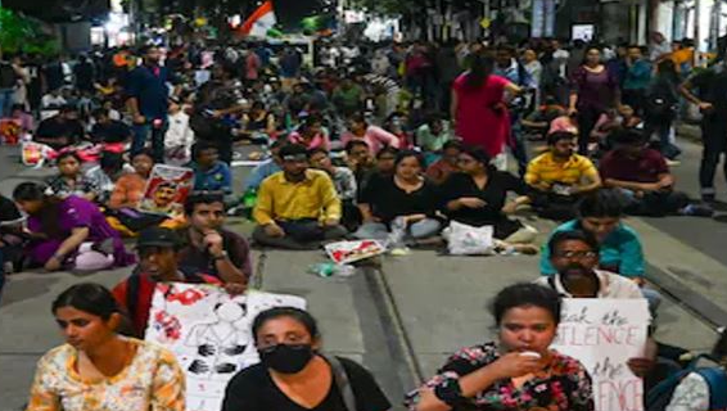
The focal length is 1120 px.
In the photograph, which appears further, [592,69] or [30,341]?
[592,69]

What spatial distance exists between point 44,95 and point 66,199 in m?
15.7

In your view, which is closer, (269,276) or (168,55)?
(269,276)

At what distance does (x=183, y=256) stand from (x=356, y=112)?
47.3 feet

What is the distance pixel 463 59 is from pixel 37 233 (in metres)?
12.9

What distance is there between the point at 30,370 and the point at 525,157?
35.8 ft

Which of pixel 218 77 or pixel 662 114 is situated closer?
pixel 662 114

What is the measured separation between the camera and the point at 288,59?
29.1 meters

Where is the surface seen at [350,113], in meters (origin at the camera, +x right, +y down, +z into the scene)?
(-0.27, -1.73, 21.35)

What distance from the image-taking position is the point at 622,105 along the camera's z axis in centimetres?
1610

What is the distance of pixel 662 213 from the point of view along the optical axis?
39.6 ft

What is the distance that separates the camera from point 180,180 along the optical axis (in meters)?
11.9

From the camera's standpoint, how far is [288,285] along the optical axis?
9.03 meters

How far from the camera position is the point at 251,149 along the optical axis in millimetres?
18892

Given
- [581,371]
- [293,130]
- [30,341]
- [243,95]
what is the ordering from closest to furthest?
[581,371] < [30,341] < [293,130] < [243,95]

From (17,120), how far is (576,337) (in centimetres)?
1614

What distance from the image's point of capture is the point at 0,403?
20.4 feet

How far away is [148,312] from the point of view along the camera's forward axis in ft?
20.8

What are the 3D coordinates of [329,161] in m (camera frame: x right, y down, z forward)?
(-0.40, -0.50, 12.82)

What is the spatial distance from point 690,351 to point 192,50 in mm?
39524

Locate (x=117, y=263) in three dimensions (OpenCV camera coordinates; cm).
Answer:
(-214, 51, 960)

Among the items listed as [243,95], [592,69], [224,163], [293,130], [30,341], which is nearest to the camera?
[30,341]

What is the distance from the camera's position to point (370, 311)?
8.33 metres
